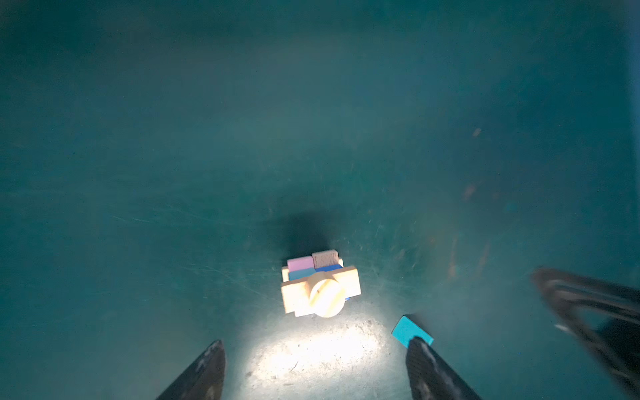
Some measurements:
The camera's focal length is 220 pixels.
Is the point at (395, 358) nearer to the camera than the point at (131, 220), or the other way round? Reply in plain English.
The nearer to the camera, of the point at (131, 220) and the point at (395, 358), is the point at (131, 220).
Not the pixel distance, the real one: how far is the point at (280, 260) from the point at (259, 71)? Reply in plain English.
The actual distance between the point at (280, 260) and the point at (259, 71) is close to 22.0 centimetres.
Camera-to-point at (259, 71) range? Reply in plain English.
The picture puts the point at (259, 71) at a depth of 27.4 centimetres.
How much distance separates the camera from the point at (156, 381)? Reply in plain English.
The picture puts the point at (156, 381) at a depth of 26.5 centimetres.
